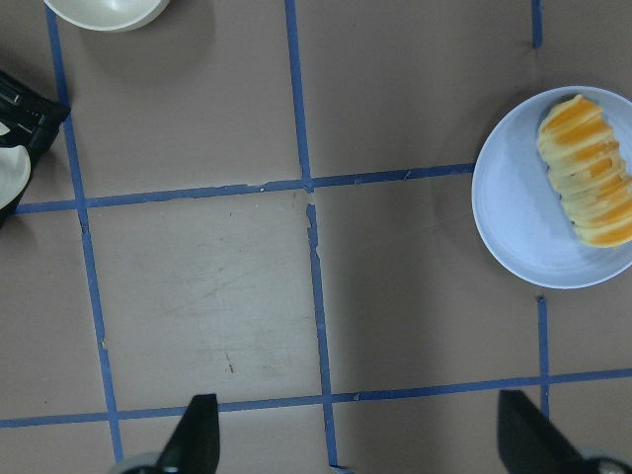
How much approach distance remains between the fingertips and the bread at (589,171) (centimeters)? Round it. 28 cm
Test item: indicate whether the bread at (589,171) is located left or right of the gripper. Right
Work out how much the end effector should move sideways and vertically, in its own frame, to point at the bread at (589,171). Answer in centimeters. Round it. 24 cm to the right, 9 cm up
